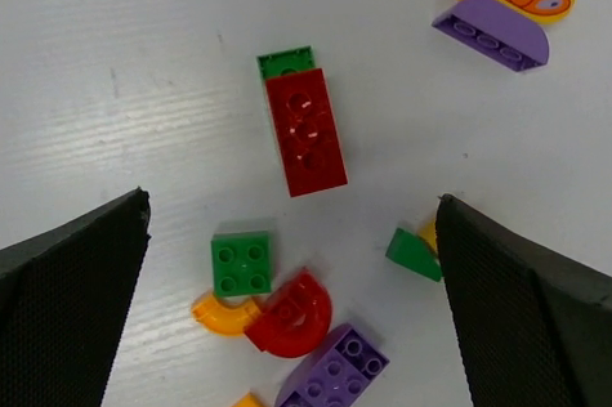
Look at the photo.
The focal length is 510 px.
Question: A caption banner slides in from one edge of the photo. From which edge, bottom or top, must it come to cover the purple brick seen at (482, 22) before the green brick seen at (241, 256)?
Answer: top

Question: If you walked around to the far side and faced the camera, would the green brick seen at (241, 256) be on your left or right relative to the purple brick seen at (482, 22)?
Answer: right

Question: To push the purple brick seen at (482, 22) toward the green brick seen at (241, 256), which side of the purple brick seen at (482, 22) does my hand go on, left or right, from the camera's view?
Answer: right

